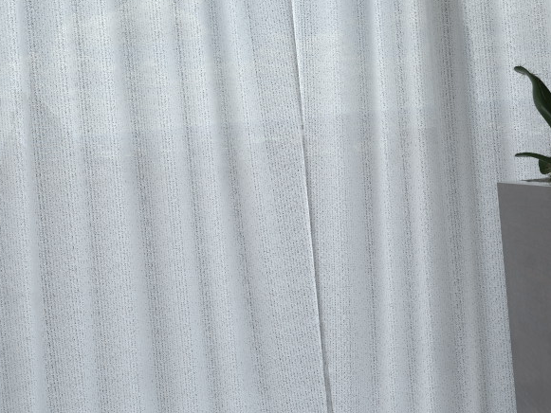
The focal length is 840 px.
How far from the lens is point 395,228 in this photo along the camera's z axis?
2.28 m

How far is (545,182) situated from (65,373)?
4.94 feet

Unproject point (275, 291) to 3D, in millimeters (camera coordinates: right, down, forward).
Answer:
(1, 232, 2308)

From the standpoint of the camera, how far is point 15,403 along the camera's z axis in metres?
2.34

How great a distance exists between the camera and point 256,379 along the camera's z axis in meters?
2.27

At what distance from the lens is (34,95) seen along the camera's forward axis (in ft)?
7.40

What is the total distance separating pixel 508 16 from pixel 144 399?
1.45 meters

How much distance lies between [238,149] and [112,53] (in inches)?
17.3

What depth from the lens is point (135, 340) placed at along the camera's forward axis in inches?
92.5

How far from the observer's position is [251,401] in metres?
2.30

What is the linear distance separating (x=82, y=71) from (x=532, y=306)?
1422 millimetres

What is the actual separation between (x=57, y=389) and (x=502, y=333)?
121cm

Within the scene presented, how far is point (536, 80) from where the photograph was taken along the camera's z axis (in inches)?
51.0

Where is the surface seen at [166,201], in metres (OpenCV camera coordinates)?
(-0.30, -0.02, 2.31)

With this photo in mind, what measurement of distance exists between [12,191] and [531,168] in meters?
1.42

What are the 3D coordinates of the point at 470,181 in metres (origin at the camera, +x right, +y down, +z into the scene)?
(0.53, -0.07, 2.26)

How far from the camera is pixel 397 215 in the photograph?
2.27m

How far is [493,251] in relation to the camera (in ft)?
7.38
